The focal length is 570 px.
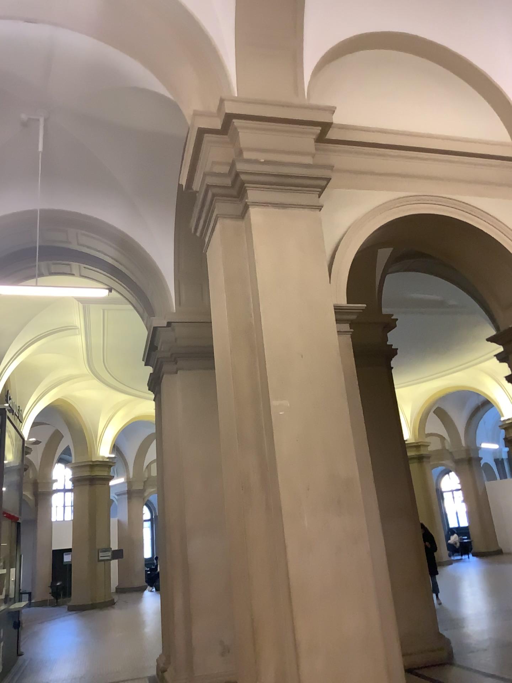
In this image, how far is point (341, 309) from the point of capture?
13.2 ft

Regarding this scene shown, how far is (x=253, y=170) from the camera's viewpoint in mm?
4082

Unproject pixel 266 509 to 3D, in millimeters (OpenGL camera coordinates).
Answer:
(72, -1070, -3457)

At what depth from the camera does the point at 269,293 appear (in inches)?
150

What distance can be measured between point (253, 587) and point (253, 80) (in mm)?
3623

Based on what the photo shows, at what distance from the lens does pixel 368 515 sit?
3469mm

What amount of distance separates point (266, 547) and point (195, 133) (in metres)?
3.17

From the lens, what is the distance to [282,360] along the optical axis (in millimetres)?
3678

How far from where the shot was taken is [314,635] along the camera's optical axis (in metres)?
3.09

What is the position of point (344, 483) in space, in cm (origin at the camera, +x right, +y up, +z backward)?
(55, -91, -348)

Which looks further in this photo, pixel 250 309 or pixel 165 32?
pixel 165 32

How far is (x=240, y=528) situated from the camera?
3.66m

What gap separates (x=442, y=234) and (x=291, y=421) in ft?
7.66

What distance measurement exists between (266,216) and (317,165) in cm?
67

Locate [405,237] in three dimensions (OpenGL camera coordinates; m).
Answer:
(1.29, 0.83, -4.84)

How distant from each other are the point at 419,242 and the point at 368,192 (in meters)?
0.72

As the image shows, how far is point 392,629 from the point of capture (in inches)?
134

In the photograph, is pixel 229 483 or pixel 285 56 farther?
pixel 285 56

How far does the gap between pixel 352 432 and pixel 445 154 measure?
2.65m

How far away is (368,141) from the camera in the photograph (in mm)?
4621
